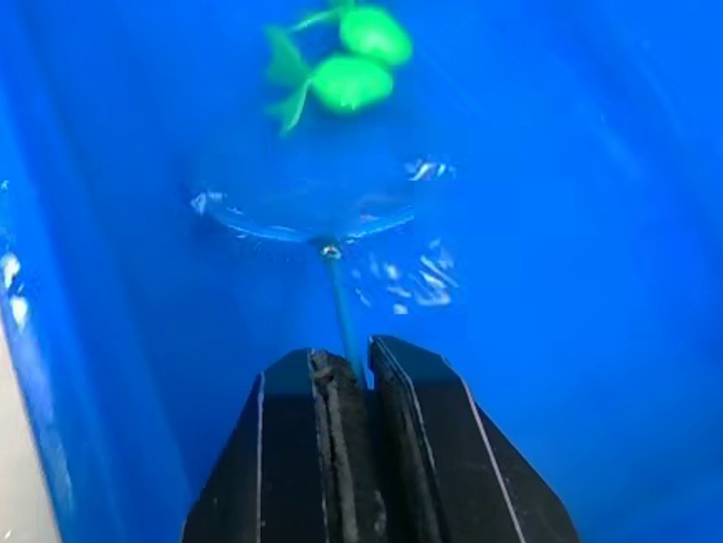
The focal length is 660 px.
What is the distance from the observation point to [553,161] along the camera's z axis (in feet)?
0.695

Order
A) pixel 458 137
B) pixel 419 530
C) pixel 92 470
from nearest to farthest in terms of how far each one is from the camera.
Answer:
pixel 419 530 < pixel 92 470 < pixel 458 137

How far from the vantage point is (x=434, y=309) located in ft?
0.600

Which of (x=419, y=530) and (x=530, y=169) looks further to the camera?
(x=530, y=169)

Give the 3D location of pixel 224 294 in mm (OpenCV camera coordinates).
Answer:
(-36, 6, 170)

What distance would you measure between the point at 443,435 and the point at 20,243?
6.8 cm

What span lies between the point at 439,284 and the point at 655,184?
0.082m

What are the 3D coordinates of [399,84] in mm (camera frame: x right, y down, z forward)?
(11, -58, 210)

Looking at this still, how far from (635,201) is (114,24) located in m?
0.171

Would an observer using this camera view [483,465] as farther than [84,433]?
No

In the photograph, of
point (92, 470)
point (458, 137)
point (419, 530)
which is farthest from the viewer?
point (458, 137)

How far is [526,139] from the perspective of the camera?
0.213 meters

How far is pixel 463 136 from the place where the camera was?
208mm

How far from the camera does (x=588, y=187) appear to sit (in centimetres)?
21.1

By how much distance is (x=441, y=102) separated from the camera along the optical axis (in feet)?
0.693

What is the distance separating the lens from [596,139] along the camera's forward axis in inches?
8.59

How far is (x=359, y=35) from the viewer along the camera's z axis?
0.200 metres

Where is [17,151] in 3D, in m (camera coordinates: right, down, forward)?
(-0.054, -0.019, 0.101)

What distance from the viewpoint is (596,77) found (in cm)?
22.7

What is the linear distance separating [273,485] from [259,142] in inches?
5.69

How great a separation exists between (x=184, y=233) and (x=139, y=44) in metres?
0.068

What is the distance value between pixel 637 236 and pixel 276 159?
11.1 cm

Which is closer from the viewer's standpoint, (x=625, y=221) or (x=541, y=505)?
(x=541, y=505)
